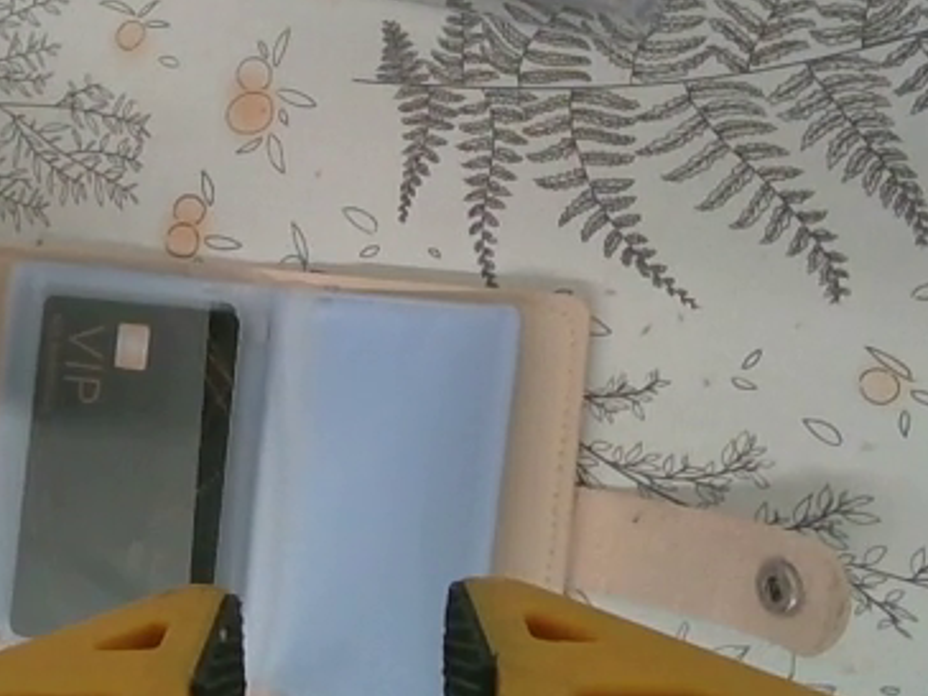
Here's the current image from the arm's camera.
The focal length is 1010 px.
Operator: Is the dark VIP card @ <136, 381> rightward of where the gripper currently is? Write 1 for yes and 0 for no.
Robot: 0
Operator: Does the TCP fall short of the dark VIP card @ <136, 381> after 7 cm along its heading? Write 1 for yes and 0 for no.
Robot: 1
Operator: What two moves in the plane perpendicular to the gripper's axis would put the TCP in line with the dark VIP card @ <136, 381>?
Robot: left 5.3 cm / down 7.0 cm
